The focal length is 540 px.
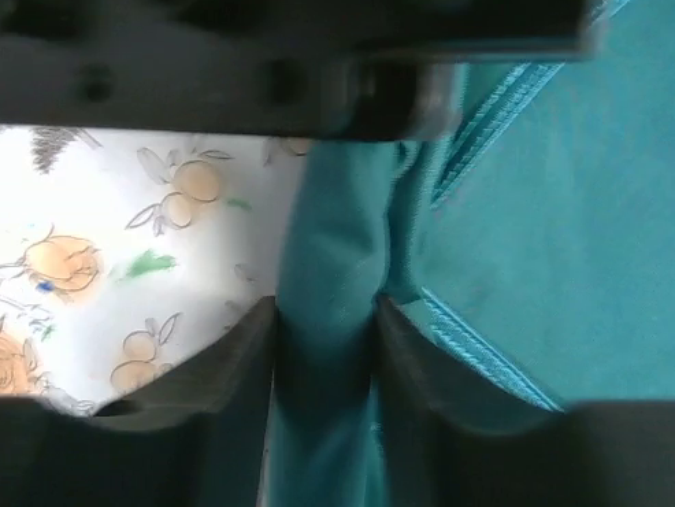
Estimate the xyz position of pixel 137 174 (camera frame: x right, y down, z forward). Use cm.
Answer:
(-5.4, -2.1, 14.4)

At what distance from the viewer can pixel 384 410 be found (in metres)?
0.124

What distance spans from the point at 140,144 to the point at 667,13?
153mm

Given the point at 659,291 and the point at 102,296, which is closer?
the point at 102,296

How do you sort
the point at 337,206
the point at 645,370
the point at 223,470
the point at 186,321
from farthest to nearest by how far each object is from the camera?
the point at 645,370
the point at 186,321
the point at 337,206
the point at 223,470

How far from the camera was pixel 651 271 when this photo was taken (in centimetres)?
17.2

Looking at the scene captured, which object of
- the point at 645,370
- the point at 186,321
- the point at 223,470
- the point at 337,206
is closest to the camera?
the point at 223,470

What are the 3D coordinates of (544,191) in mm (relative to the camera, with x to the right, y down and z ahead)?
(62, -19, 160)

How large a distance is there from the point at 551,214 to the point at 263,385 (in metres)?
0.100

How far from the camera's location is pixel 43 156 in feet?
0.458

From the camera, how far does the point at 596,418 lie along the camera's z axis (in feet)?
0.113

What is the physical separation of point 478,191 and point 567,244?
0.112 feet

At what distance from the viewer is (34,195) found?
14.2 cm

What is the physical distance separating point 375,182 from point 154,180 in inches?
2.37

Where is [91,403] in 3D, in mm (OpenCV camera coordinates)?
(-72, 44, 157)

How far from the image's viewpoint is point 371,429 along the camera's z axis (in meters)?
0.152

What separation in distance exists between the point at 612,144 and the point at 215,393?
13.8 cm

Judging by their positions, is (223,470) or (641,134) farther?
(641,134)

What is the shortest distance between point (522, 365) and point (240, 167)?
0.107 m

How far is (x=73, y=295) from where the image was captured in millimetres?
149

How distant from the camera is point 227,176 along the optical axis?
147 mm

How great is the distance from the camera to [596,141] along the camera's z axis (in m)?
0.159
